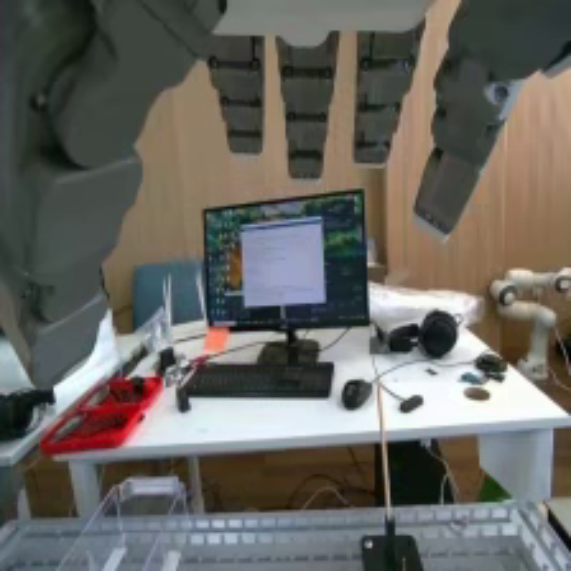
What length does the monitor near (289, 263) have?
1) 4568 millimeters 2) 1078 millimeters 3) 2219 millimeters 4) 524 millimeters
4
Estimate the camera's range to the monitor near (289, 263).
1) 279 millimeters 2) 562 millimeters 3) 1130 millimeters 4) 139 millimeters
3
